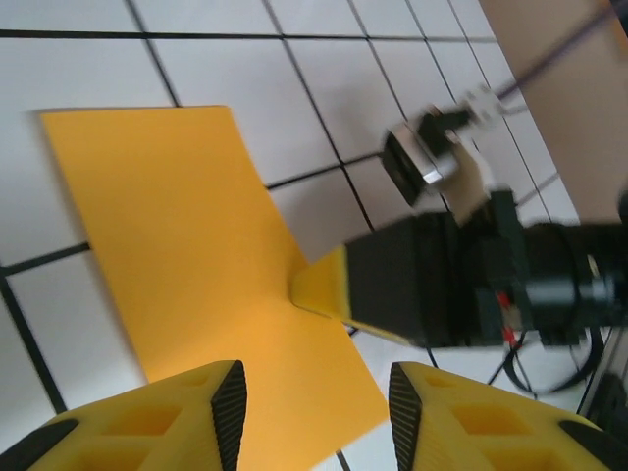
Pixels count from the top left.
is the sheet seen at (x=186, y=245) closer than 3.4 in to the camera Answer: no
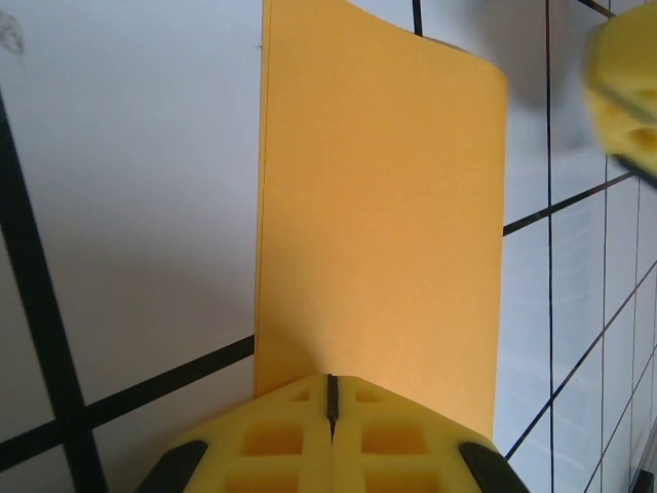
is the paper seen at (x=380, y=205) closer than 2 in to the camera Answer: no
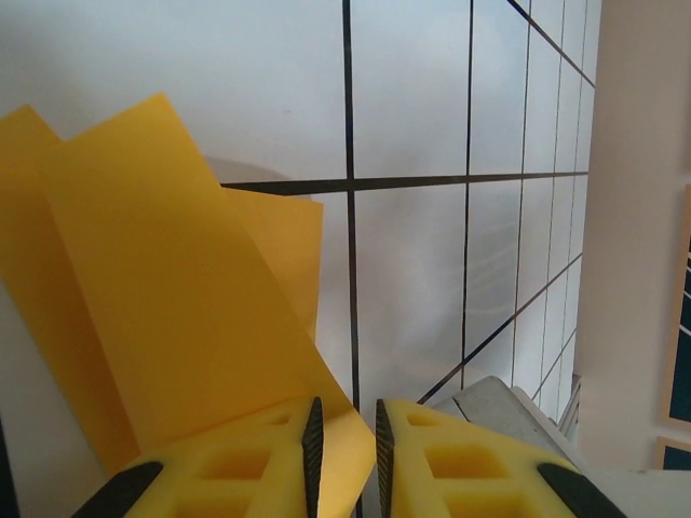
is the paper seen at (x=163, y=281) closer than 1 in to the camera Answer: no
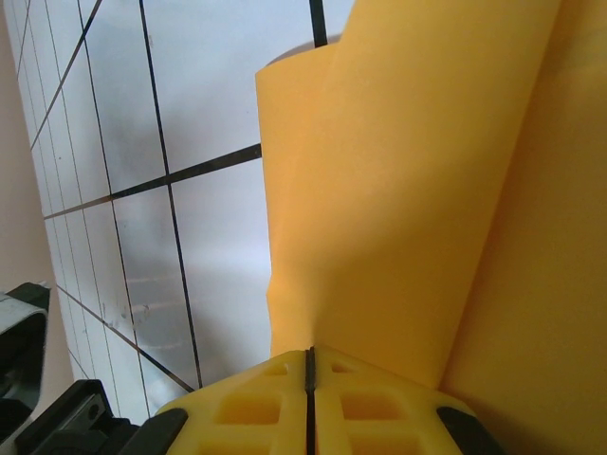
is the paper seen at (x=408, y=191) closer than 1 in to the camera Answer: no
